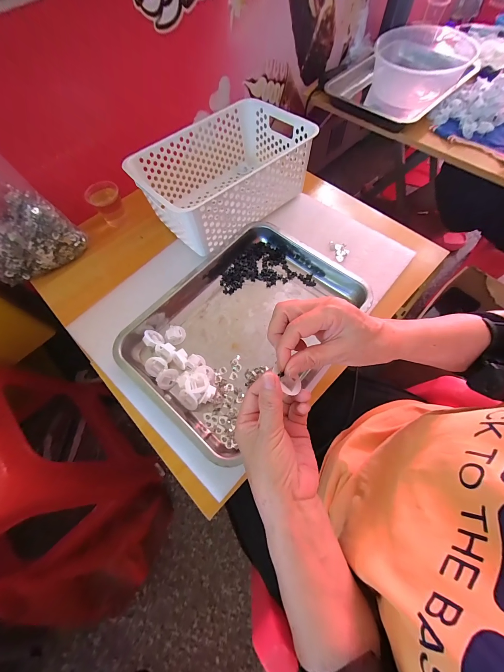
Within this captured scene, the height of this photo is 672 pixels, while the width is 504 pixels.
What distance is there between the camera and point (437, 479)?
0.708 ft

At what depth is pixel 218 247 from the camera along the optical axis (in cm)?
50.8

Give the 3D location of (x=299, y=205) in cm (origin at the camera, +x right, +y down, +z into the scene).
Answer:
(10.2, -28.0, 55.6)

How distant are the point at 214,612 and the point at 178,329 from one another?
854mm

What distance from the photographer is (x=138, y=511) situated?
75.4 centimetres

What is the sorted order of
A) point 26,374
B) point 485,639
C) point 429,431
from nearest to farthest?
1. point 485,639
2. point 429,431
3. point 26,374

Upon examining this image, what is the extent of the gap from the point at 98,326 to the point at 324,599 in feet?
1.470

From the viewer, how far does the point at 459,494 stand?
192 mm

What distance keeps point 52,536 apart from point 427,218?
172.4cm

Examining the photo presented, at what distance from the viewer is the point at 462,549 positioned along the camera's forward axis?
17.2 cm

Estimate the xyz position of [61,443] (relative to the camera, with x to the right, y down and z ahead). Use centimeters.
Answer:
(-67.2, 37.9, 91.5)

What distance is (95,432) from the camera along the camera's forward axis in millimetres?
743

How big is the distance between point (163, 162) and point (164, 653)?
1.254 m

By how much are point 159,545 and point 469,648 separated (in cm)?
91.0

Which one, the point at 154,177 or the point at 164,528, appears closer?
the point at 154,177

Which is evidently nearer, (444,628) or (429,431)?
(444,628)

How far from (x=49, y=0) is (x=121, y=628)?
139.2cm

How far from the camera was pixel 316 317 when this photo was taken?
24.2 cm

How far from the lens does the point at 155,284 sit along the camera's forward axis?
0.505 metres

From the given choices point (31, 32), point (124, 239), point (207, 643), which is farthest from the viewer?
point (207, 643)

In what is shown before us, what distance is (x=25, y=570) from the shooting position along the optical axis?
578 millimetres

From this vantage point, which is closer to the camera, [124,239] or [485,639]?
[485,639]

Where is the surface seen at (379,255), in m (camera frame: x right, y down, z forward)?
(0.246, -0.154, 0.499)
